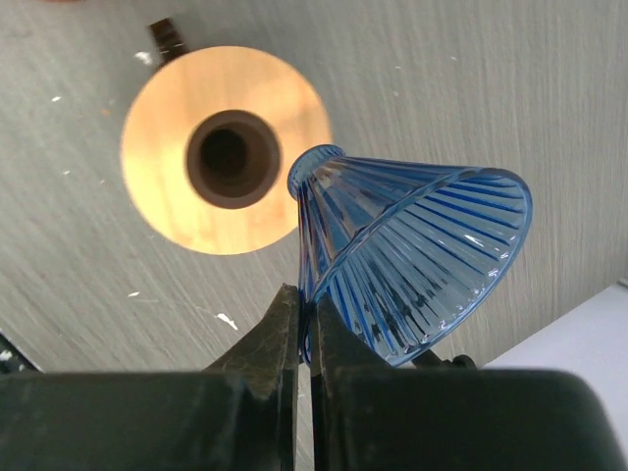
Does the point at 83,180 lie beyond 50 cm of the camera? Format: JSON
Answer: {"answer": false}
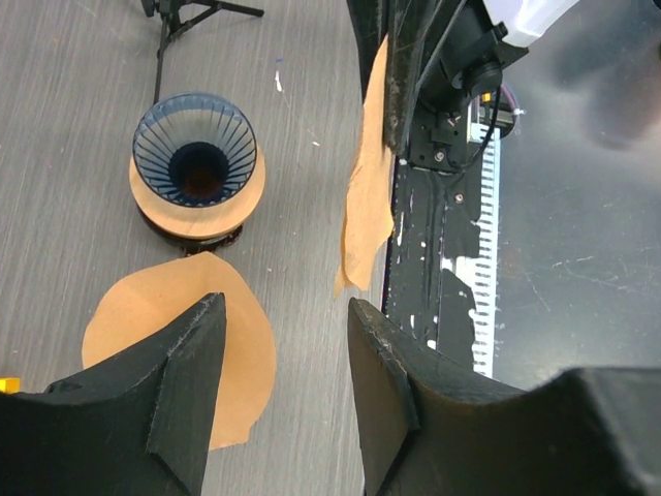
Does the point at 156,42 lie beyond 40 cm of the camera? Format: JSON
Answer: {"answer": true}
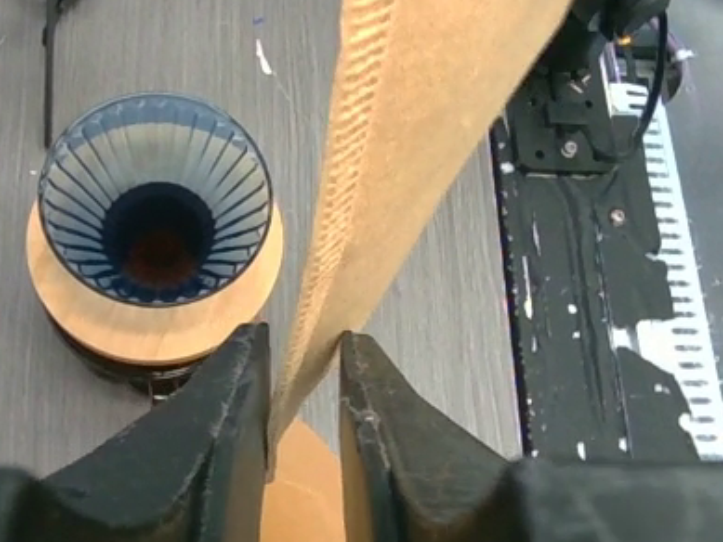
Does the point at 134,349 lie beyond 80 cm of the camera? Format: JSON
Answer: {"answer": false}
